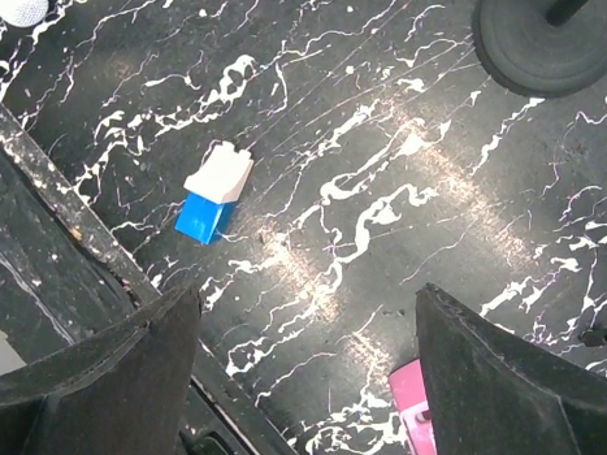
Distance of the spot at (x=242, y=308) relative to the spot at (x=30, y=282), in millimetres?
About 211mm.
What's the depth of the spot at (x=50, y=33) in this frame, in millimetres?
About 462mm.
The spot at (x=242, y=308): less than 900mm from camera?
Yes.
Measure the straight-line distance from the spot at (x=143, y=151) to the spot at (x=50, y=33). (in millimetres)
About 139mm.
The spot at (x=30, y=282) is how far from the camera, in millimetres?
About 489mm.
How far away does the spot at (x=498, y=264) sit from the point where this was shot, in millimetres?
About 414mm.
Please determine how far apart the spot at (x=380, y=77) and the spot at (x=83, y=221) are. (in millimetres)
About 298mm.
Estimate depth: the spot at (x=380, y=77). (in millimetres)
About 417mm.
